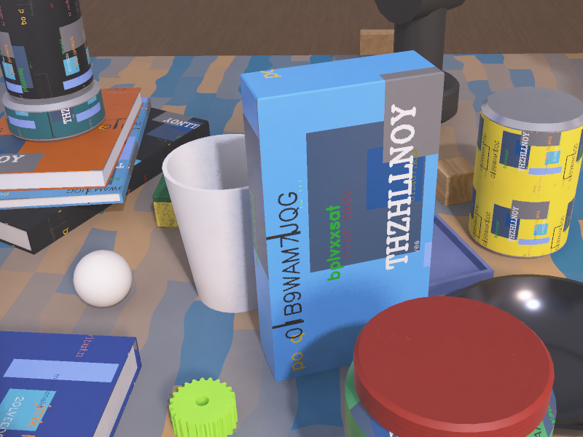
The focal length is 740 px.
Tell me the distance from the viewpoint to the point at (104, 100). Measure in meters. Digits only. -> 0.717
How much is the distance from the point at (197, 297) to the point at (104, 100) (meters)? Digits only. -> 0.281
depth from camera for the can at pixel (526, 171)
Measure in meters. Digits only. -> 0.510
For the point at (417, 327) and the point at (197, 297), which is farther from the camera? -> point at (197, 297)
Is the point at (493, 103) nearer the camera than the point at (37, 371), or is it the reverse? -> point at (37, 371)
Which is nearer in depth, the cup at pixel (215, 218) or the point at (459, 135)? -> cup at pixel (215, 218)
